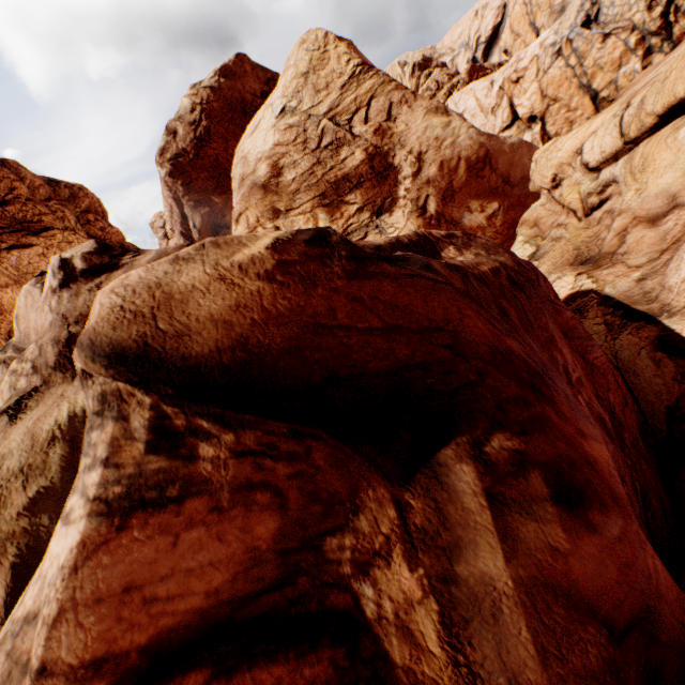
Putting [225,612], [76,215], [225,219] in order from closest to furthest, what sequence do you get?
[225,612]
[76,215]
[225,219]

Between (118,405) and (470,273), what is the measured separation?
298 inches

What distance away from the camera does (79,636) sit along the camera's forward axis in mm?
3086

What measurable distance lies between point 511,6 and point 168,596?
116 m

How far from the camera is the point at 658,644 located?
4.07 metres

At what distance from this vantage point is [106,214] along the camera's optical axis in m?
31.0

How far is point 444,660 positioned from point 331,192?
30.1 metres

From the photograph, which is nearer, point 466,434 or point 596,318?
point 466,434

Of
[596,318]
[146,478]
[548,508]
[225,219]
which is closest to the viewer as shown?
[146,478]

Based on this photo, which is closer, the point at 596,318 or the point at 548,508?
the point at 548,508

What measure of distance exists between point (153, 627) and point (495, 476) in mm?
4008

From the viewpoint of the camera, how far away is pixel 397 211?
2861cm

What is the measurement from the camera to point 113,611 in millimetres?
3244

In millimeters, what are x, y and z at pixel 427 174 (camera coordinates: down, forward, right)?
(-13495, 27594, 6855)

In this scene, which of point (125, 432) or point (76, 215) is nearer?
point (125, 432)

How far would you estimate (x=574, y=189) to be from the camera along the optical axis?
18.3 meters

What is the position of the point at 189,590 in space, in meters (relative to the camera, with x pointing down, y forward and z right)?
(2.55, 3.52, -1.57)

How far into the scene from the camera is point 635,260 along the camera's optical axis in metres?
13.8

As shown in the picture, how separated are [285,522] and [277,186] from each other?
3025 centimetres

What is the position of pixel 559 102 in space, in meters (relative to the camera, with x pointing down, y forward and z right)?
(-27.73, 39.53, 25.02)

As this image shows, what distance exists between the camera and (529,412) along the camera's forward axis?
5223mm

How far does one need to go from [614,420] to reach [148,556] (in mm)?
11428

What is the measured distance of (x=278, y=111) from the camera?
107 feet
